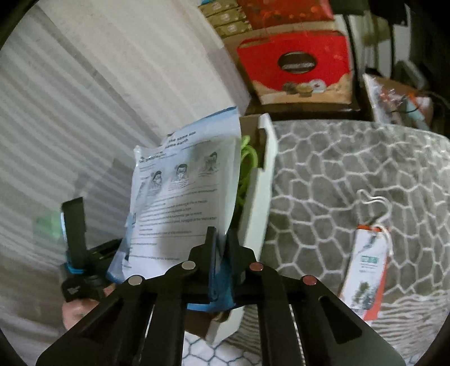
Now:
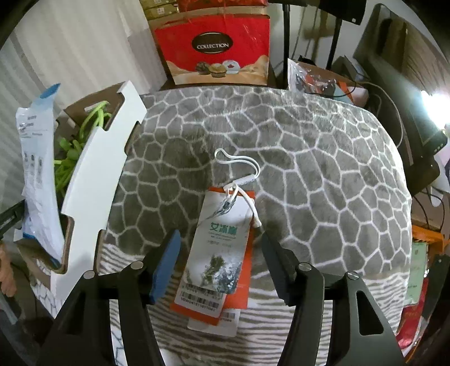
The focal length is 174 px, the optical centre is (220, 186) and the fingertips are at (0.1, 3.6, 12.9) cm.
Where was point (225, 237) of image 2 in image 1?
[370, 266]
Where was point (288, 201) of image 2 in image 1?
[407, 232]
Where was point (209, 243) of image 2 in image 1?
[360, 272]
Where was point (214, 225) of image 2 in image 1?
[363, 257]
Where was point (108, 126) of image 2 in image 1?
[262, 167]
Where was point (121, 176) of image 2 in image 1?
[269, 214]
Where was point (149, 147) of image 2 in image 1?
[295, 184]
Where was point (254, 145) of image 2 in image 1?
[383, 185]
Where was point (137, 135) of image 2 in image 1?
[276, 170]
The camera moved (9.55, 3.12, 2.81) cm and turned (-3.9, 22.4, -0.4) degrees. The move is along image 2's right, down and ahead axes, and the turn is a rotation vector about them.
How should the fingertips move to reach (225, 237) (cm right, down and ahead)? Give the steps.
In image 1: (370, 266)
Lens distortion: too large to triangulate
Estimated depth ≈ 14.4 cm
Right of the camera = (x - centre x) × depth / focal length = (225 - 220) × 14.4 / 174 = 0.4 cm
Down from the camera = (y - centre y) × depth / focal length = (237 - 186) × 14.4 / 174 = 4.2 cm
From the fingertips = (right, down, depth) - fingertips = (0.4, 4.2, 14.4) - (0.1, 3.6, 12.9) = (0.3, 0.6, 1.5) cm
Between the fingers? maybe
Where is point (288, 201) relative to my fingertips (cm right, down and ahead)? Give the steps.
In image 1: (407, 232)
Lens distortion: too large to triangulate
Estimated depth ≈ 15.0 cm
Right of the camera ≈ 6.2 cm
Down from the camera ≈ 1.3 cm
From the fingertips = (right, down, depth) - fingertips = (6.2, 1.3, 15.0) - (0.1, 3.6, 12.9) = (6.1, -2.3, 2.1) cm
Between the fingers? no
